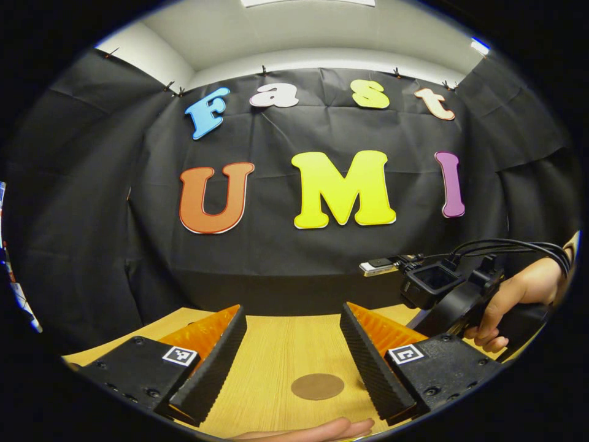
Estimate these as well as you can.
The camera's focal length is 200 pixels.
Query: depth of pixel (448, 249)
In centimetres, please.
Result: 57.7 cm
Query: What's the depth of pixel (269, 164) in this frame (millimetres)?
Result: 665 mm
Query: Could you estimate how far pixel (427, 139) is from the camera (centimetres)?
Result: 62.8 cm
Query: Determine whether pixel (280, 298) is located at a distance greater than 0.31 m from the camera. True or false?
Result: True
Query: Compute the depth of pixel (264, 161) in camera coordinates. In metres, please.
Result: 0.667 m
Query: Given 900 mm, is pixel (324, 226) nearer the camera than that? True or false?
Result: True
